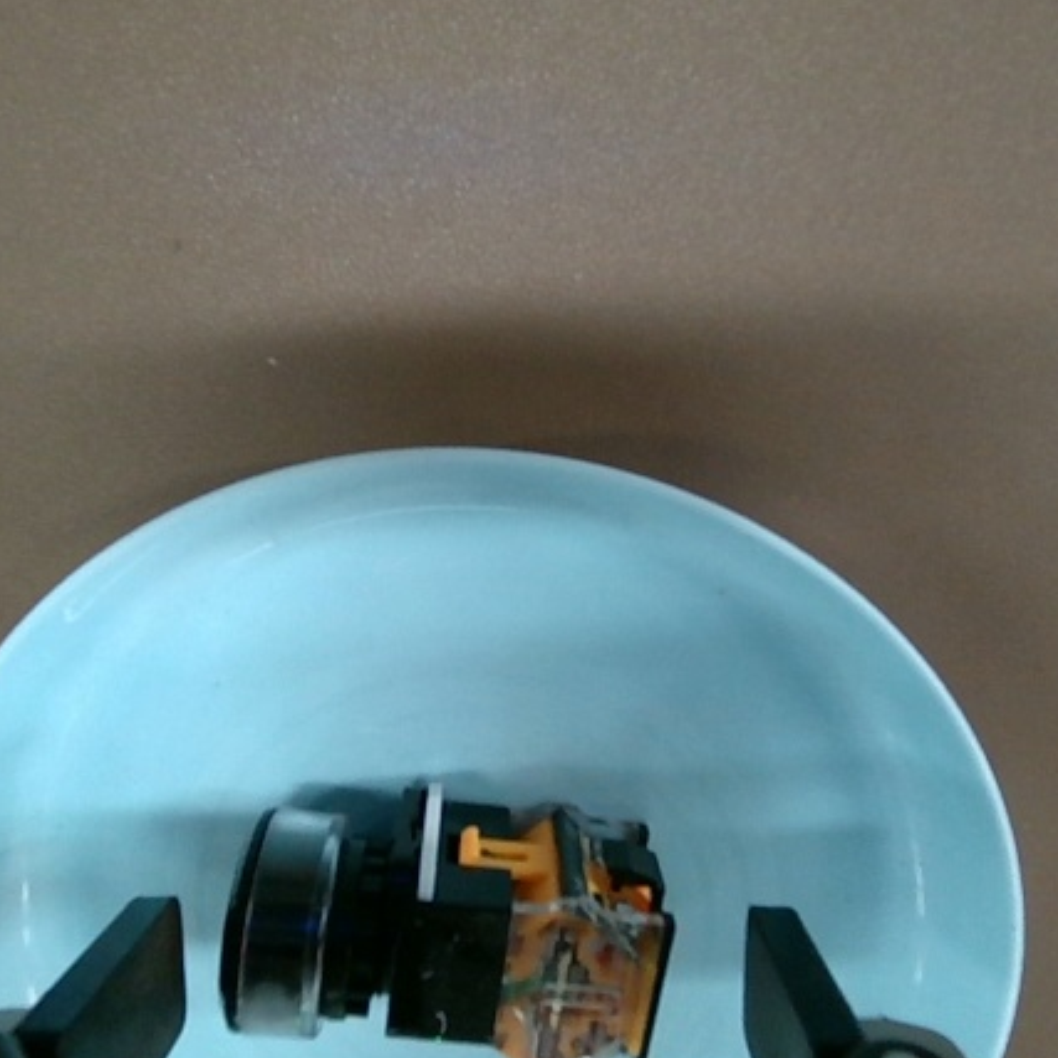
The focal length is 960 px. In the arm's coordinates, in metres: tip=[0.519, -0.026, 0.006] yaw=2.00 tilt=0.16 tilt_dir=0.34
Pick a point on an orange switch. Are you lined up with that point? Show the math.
Orange switch: at (459, 945)
Going straight down, the gripper lands at: (472, 927)
Offset right in the picture ≈ -0.001 m
Offset up in the picture ≈ 0.007 m
Picture right, in the arm's axes = (cos(yaw), sin(yaw)) = (cos(2.00), sin(2.00)) = (-0.416, 0.909)
Picture up, in the arm's axes = (-sin(yaw), cos(yaw)) = (-0.909, -0.416)
Move = offset right · picture right + offset up · picture up = -0.001 · (-0.416, 0.909) + 0.007 · (-0.909, -0.416) = (-0.006, -0.004) m
Goal = tip + move = (0.519, -0.026) + (-0.006, -0.004) = (0.513, -0.030) m
Length of the move = √((-0.006)² + (-0.004)²) = 0.007 m
Lined up (within 0.02 m)? 0.007 < 0.02, so yes
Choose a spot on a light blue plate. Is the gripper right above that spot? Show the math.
Light blue plate: at (459, 628)
Going straight down, the gripper lands at: (472, 927)
Offset right in the picture ≈ -0.001 m
Offset up in the picture ≈ 0.050 m
Picture right, in the arm's axes = (cos(yaw), sin(yaw)) = (cos(2.00), sin(2.00)) = (-0.416, 0.909)
Picture up, in the arm's axes = (-sin(yaw), cos(yaw)) = (-0.909, -0.416)
Move = offset right · picture right + offset up · picture up = -0.001 · (-0.416, 0.909) + 0.050 · (-0.909, -0.416) = (-0.045, -0.022) m
Goal = tip + move = (0.519, -0.026) + (-0.045, -0.022) = (0.474, -0.048) m
Length of the move = √((-0.045)² + (-0.022)²) = 0.050 m
Lined up (within 0.02 m)? 0.050 ≥ 0.02, so no
